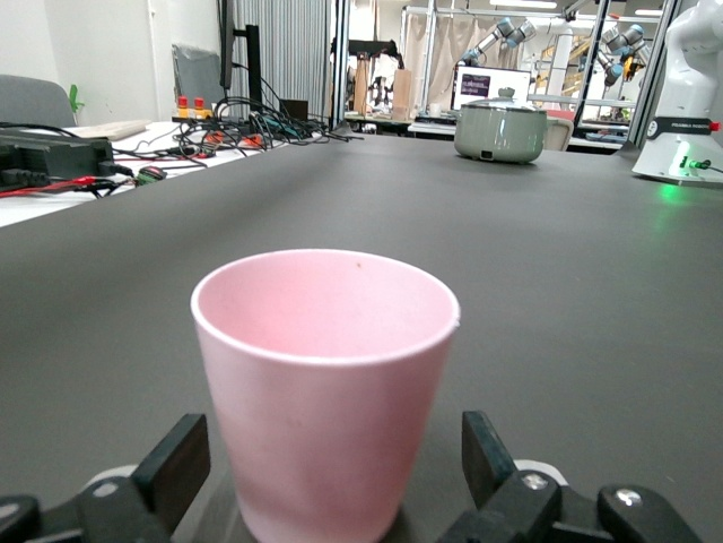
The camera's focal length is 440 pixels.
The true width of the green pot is 0.17m.
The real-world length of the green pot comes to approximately 0.24m.
